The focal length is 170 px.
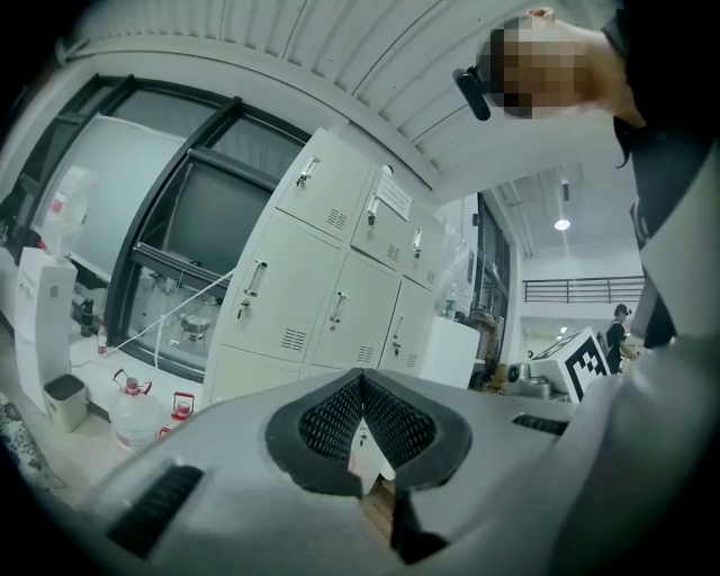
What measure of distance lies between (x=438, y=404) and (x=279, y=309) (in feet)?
1.720

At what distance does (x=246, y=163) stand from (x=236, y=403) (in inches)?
64.03

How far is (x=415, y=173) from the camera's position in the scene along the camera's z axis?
165.9 cm

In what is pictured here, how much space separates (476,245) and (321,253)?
9.189 feet

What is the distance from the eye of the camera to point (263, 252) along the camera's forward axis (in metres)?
0.482

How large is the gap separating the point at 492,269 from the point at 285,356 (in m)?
4.735

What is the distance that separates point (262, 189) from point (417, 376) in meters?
1.703

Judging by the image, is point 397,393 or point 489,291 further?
point 489,291

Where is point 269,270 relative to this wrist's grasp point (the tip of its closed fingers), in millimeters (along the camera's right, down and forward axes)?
(-287, -98, 380)

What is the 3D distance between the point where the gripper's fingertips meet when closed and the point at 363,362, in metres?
0.609

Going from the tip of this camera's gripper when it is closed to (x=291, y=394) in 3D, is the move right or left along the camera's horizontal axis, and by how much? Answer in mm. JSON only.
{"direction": "left", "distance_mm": 43}

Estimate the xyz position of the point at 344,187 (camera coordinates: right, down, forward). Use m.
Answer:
(-0.060, -0.402, 0.638)

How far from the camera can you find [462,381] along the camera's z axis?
956 mm

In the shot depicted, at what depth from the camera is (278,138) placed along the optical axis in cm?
124.0

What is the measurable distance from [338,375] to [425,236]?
94.6 cm

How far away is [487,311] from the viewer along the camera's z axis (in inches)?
90.28

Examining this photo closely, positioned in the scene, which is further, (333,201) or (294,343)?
(333,201)

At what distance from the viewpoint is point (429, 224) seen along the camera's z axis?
0.922m

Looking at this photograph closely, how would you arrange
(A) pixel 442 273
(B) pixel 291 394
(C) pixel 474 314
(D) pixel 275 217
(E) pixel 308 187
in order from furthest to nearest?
(C) pixel 474 314, (A) pixel 442 273, (E) pixel 308 187, (D) pixel 275 217, (B) pixel 291 394

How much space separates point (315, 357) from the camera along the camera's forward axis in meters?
0.556

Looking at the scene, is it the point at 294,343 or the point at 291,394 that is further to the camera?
the point at 294,343

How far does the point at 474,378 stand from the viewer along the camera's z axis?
5.242ft

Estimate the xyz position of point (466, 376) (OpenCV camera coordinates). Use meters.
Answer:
(0.735, 0.630, 0.973)

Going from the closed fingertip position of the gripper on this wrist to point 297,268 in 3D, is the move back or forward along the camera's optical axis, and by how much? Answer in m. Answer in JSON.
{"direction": "forward", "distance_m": 0.427}

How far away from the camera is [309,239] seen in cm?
56.2

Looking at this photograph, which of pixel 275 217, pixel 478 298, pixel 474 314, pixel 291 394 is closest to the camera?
pixel 291 394

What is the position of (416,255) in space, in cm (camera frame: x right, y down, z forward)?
(28.7, -14.6, 81.9)
